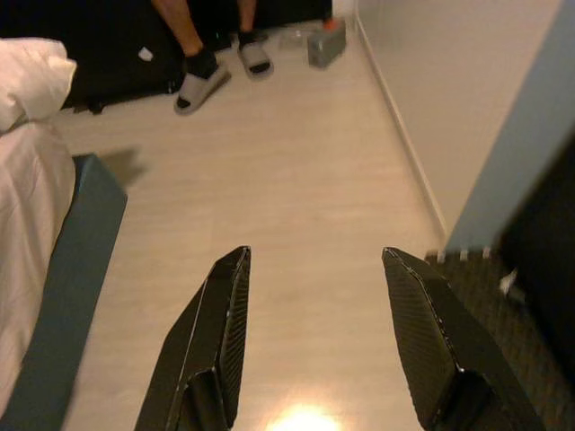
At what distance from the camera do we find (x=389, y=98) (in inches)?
45.13

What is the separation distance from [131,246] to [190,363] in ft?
3.343

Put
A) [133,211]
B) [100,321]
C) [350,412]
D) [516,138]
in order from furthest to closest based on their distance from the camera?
[133,211], [100,321], [350,412], [516,138]

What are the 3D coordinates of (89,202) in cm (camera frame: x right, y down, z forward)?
(-49.9, -2.7, 93.3)

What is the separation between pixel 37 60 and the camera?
75.7 centimetres

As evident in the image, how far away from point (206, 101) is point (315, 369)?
1.037 meters

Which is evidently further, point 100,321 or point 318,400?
point 100,321

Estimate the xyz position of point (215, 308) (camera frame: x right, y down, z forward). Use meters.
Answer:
(-0.016, 0.021, 0.082)

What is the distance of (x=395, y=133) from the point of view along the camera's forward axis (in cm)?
114.8

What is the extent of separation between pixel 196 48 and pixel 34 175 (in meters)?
0.754

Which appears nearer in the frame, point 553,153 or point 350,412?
point 553,153

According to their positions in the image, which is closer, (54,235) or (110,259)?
(54,235)

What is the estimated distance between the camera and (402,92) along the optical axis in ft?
3.358

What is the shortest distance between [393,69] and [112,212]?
0.905 meters

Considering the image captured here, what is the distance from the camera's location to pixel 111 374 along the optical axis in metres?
0.806

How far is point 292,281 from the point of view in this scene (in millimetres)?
875

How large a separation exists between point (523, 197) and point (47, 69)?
3.145 feet

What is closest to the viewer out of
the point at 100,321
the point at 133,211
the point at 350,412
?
the point at 350,412

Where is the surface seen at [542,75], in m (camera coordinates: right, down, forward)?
(0.323, -0.175, 0.473)

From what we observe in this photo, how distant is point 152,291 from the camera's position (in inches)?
35.74

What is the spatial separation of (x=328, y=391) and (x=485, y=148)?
529 mm

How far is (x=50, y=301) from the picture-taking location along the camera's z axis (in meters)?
0.776

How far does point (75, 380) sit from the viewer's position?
0.813m
